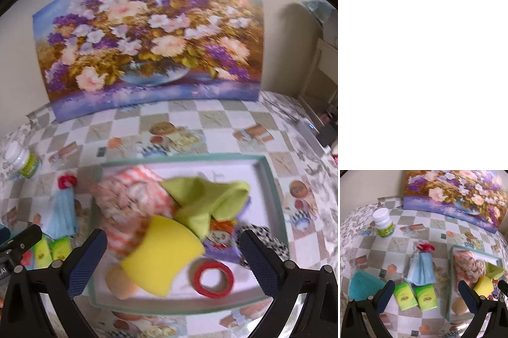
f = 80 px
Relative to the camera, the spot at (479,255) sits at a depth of 26.4 cm.
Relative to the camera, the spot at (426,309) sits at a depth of 15.8 cm.
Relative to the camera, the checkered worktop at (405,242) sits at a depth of 25.9 cm.
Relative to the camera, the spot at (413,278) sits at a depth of 19.5 cm.
